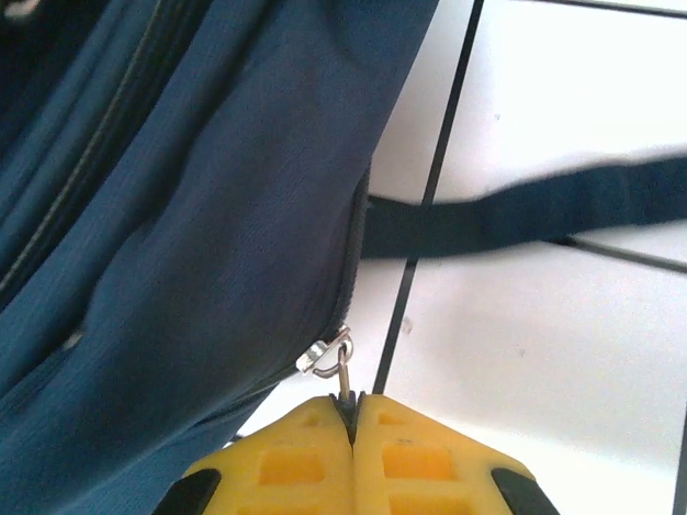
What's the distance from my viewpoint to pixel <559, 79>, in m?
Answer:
About 0.168 m.
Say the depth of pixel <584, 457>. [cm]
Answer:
About 13.9 cm.
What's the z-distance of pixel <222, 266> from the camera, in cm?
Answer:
About 9.3 cm.
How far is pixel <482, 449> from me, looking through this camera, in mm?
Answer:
About 67 mm.
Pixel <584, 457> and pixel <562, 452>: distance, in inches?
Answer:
About 0.3 in.
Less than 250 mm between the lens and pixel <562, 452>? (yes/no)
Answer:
Yes.
